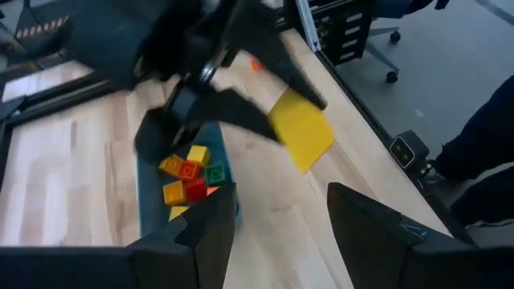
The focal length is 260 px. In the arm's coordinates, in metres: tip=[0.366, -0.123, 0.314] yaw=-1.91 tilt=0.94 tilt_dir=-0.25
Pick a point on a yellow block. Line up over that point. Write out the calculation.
Yellow block: pixel (301, 128)
Where the gripper would land: (293, 282)
Gap right in the image ≈ 0.012 m
Gap up in the image ≈ 0.052 m
Image right, in the arm's axes = (cos(yaw), sin(yaw)) = (cos(-1.91), sin(-1.91)) = (-0.333, -0.943)
Image up, in the arm's axes = (-sin(yaw), cos(yaw)) = (0.943, -0.333)
Move = gap right × image right + gap up × image up = 0.012 × (-0.333, -0.943) + 0.052 × (0.943, -0.333) = (0.045, -0.029) m
Goal = tip + move = (0.366, -0.123) + (0.045, -0.029) = (0.411, -0.152) m
Distance to move = √(0.045² + (-0.029)²) = 0.054 m
Lined up before the move (within 0.02 m)? 0.054 ≥ 0.02, so no
